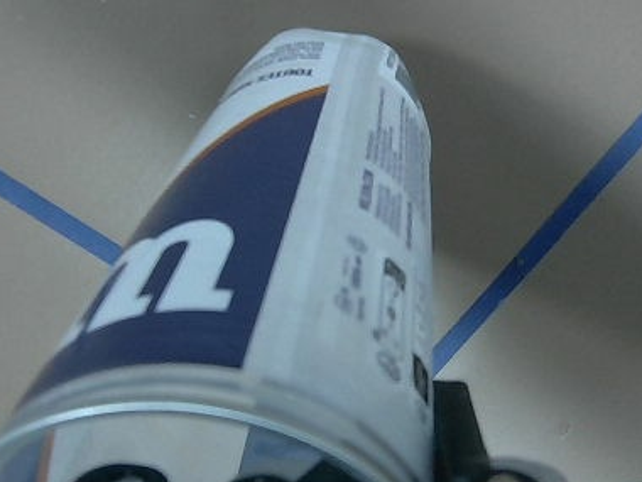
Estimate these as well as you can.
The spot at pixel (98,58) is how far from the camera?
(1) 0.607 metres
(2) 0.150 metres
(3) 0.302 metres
(3) 0.302 metres

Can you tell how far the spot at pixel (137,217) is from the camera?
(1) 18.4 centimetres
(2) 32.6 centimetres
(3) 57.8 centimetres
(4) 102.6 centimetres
(2) 32.6 centimetres

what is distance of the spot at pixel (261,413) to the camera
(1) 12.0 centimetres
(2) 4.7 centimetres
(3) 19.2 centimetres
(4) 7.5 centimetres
(1) 12.0 centimetres

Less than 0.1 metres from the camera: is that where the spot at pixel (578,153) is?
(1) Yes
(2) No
(2) No

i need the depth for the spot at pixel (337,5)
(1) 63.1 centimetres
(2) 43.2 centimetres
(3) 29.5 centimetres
(3) 29.5 centimetres

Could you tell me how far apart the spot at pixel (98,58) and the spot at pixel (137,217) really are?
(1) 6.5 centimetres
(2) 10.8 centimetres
(1) 6.5 centimetres

